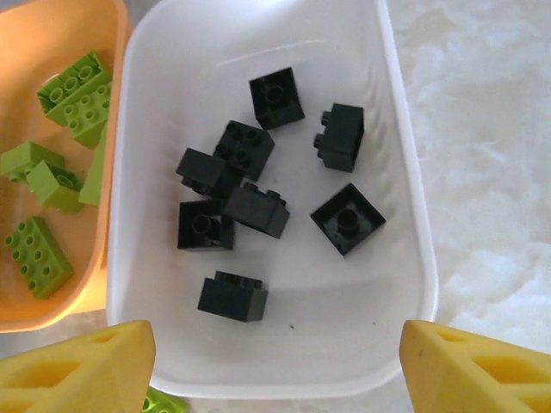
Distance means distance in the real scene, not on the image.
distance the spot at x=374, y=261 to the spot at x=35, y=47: 332 millimetres.
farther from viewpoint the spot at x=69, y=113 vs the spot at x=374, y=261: The spot at x=69, y=113.
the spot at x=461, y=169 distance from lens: 211 millimetres.
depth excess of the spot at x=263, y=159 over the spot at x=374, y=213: 42 millimetres.
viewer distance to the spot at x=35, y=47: 293 millimetres.
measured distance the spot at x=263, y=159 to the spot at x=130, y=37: 123 millimetres.
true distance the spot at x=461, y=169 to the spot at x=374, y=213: 68 millimetres.
